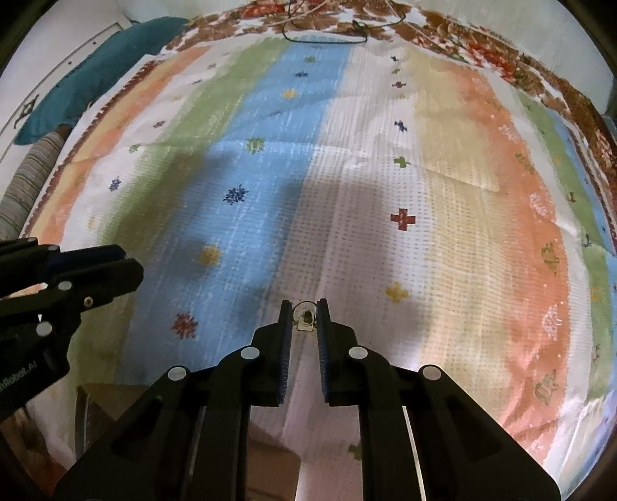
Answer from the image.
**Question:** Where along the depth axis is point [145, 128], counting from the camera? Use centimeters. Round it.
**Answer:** Looks like 26 cm.

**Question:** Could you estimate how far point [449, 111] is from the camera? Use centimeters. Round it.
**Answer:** Roughly 23 cm.

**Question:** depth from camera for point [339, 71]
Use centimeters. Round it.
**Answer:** Close to 28 cm.

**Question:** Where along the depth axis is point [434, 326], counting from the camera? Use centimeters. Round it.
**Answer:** Approximately 14 cm.

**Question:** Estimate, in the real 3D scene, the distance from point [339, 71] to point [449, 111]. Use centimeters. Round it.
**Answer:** Straight line: 17 cm.

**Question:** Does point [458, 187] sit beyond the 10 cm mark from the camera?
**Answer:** Yes

